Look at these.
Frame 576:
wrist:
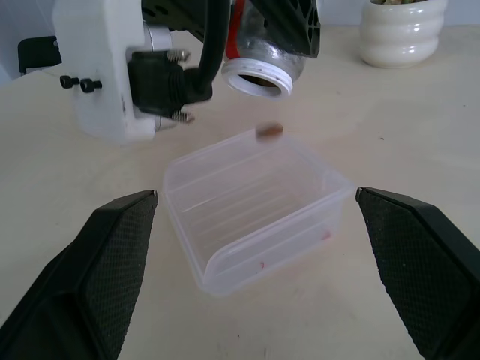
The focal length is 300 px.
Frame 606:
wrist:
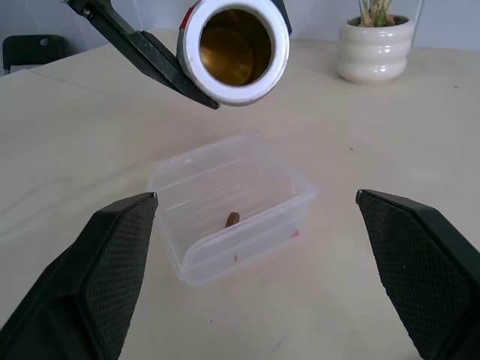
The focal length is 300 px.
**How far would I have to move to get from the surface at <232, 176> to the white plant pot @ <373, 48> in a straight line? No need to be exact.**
approx. 0.28 m

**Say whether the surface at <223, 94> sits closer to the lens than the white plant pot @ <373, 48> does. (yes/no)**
yes

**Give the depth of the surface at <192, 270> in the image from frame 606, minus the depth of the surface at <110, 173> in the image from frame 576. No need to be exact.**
-0.12 m

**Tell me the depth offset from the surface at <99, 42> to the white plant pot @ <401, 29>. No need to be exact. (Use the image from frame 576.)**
approx. 0.26 m

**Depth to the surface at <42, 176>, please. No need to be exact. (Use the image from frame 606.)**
approx. 0.33 m

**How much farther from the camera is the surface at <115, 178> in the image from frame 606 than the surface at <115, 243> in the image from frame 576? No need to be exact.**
0.24 m

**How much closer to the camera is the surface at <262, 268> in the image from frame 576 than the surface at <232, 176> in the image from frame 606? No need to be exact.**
0.10 m

